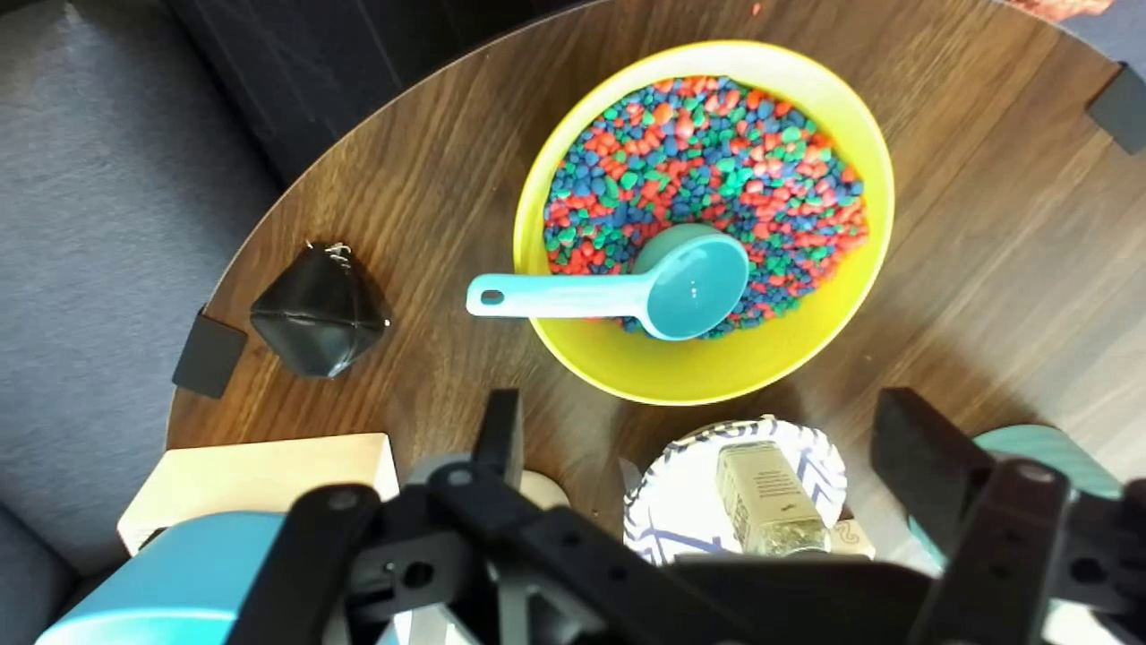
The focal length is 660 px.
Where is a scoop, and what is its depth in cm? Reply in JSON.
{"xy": [693, 283], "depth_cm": 33.1}
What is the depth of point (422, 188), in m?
0.339
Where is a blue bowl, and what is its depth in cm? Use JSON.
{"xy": [178, 564], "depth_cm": 30.1}
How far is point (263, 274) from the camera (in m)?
0.353
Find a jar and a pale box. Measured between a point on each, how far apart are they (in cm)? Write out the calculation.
Jar: pixel (761, 494), depth ~ 40.1 cm
Pale box: pixel (269, 470), depth ~ 38.1 cm
Gap in the image plane ~ 29.1 cm
Depth gap = 40.1 - 38.1 = 2.0 cm
Straight-line distance = sqrt(gap in the image plane**2 + depth gap**2) = sqrt(29.1**2 + 2.0**2) = 29.2 cm
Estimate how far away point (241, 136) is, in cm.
115.4
